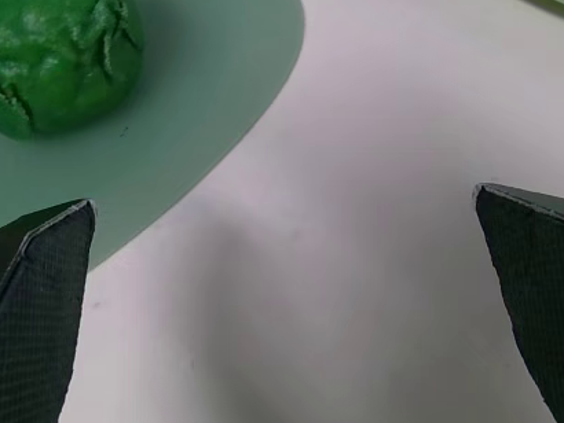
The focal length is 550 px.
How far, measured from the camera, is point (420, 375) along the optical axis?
0.136 metres

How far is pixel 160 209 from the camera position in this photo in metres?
0.155

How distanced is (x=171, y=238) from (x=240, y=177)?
0.091 feet

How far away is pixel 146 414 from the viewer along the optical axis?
130mm

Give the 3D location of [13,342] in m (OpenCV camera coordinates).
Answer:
(-0.032, 0.016, 0.063)

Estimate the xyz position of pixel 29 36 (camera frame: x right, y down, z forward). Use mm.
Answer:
(-63, -44, 128)

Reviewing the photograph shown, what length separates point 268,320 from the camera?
0.143 meters

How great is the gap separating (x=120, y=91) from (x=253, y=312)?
7.4 cm

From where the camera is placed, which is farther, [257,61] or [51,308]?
[257,61]

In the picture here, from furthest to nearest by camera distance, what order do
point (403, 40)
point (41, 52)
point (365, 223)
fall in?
point (403, 40) → point (365, 223) → point (41, 52)

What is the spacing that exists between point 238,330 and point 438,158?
79 millimetres

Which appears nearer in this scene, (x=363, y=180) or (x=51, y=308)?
(x=51, y=308)

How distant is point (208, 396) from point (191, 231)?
4.5 centimetres

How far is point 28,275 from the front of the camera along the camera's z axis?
6.7cm

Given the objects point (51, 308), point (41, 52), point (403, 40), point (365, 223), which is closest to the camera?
point (51, 308)

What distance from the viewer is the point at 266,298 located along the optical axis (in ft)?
0.477

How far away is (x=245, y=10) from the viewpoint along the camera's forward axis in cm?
19.3

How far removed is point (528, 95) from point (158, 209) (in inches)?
4.90

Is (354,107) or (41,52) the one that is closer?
(41,52)

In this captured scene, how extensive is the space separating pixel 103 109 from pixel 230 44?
0.054 m

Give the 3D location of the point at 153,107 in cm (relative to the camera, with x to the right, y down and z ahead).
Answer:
(-4.1, -3.3, 17.1)

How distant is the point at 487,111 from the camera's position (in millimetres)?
178

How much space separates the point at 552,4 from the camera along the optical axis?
204 millimetres
